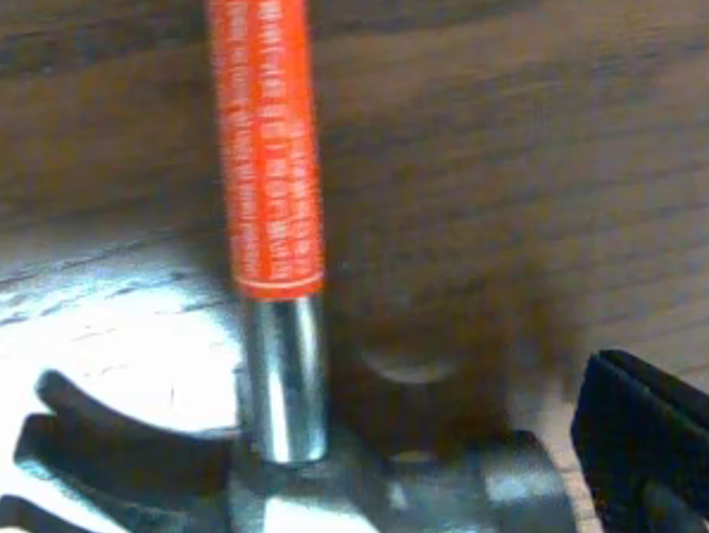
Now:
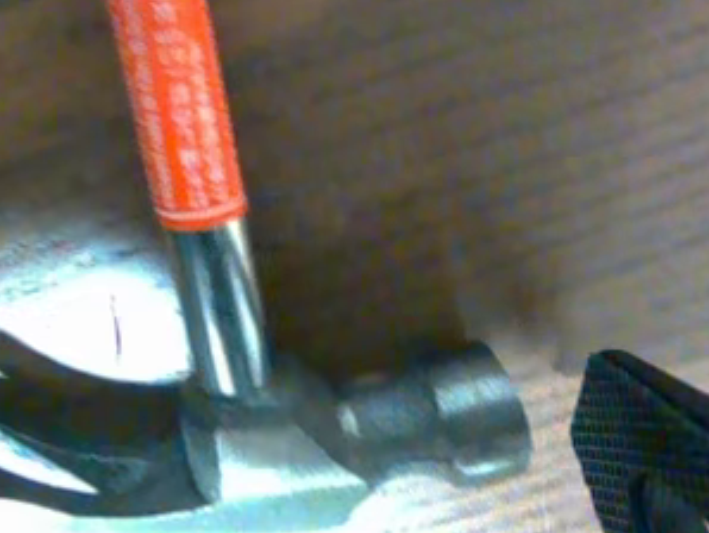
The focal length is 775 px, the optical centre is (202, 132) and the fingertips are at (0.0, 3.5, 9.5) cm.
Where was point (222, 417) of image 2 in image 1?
[276, 485]
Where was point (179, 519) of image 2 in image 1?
out of view
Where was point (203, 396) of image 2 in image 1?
[257, 461]
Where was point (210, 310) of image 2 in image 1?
[277, 379]
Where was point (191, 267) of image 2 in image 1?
[263, 335]
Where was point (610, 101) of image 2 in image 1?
[686, 209]
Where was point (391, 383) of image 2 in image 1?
[440, 465]
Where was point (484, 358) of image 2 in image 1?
[533, 449]
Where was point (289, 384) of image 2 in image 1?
[343, 458]
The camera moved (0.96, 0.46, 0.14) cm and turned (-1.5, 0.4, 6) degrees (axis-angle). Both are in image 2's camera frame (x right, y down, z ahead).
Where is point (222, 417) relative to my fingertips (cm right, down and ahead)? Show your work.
Match in image 1: (276, 485)
Lens distortion: small
With the camera's turn undone = (276, 485) rotated by (1.5, -0.4, -6) degrees = (305, 451)
Shift in x = 305 - 222 = 83 px
Pixels from centre = 305 - 202 = 103 px
Depth = (focal length * move right - pixels from centre * move ahead) / shift = (775 * 0.96 - 103 * 0.14) / 83 = (744 - 14.42) / 83 = 729.58 / 83 = 8.8 cm
Right of the camera = (x - centre x) * depth / focal length = (222 - 202) * 8.8 / 775 = 0.2 cm
Down from the camera = (y - centre y) * depth / focal length = (417 - 132) * 8.8 / 775 = 3.2 cm
Offset = (right, down, depth) - fingertips = (0.2, 3.2, 8.8) - (0.0, 3.5, 9.5) = (0.2, -0.3, -0.7) cm
If I closed now, would that point be between the fingertips? yes
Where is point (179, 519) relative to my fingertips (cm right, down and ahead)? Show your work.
Match in image 1: out of view, so can't triangulate
Depth by eye ≈ 9.4 cm
Right of the camera = (x - centre x) * depth / focal length = (179 - 202) * 9.4 / 775 = -0.3 cm
Down from the camera = (y - centre y) * depth / focal length = (519 - 132) * 9.4 / 775 = 4.7 cm
Offset = (right, down, depth) - fingertips = (-0.3, 4.7, 9.4) - (0.0, 3.5, 9.5) = (-0.3, 1.2, -0.1) cm
If I closed now, would that point be between the fingertips? maybe
